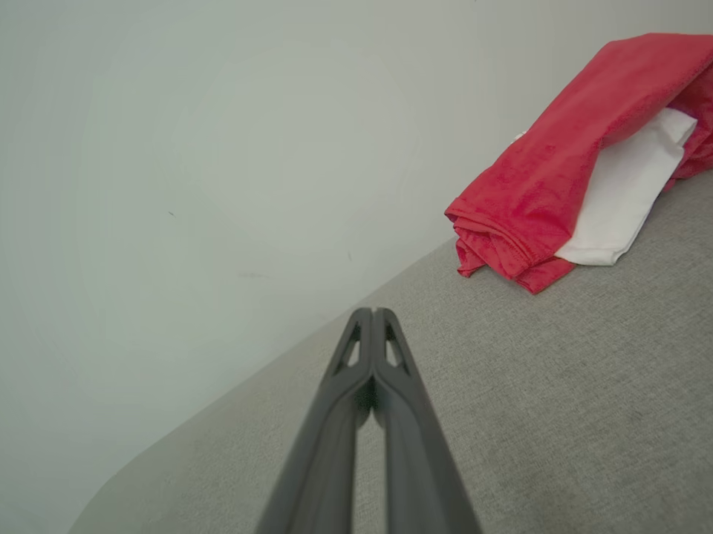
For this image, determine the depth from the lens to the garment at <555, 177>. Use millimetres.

It's about 220 millimetres away.

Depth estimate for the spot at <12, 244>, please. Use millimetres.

It's about 383 millimetres away.

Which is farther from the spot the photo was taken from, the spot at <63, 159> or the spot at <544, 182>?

I'd go with the spot at <63, 159>.

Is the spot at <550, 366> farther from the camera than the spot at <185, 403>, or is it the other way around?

The spot at <185, 403>, I'd say.

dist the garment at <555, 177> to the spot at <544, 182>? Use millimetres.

Somewhere around 7 millimetres.

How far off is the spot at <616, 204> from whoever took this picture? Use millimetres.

The depth is 226 millimetres.

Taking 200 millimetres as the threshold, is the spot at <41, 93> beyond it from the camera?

yep

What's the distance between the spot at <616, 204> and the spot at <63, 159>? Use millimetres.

About 477 millimetres, straight-line.

